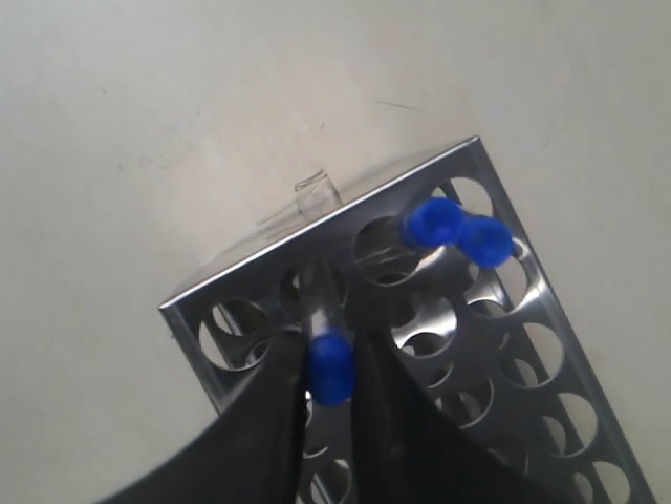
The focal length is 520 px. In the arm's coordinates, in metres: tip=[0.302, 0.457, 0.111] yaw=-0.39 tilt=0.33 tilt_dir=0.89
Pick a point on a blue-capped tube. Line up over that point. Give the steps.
Blue-capped tube: at (330, 370)
Where the gripper would land: (331, 368)
Error right in the image ~ -0.001 m
Error up in the image ~ 0.002 m
Image right, in the arm's axes = (cos(yaw), sin(yaw)) = (cos(-0.39), sin(-0.39)) = (0.925, -0.380)
Image up, in the arm's axes = (-sin(yaw), cos(yaw)) = (0.380, 0.925)
Move = error right * image right + error up * image up = -0.001 * (0.925, -0.380) + 0.002 * (0.380, 0.925) = (0.000, 0.002) m
Target = tip + move = (0.302, 0.457) + (0.000, 0.002) = (0.302, 0.459) m
Distance to move = sqrt(0.000**2 + 0.002**2) = 0.002 m
Lined up already (within 0.02 m)? 0.002 < 0.02, so yes
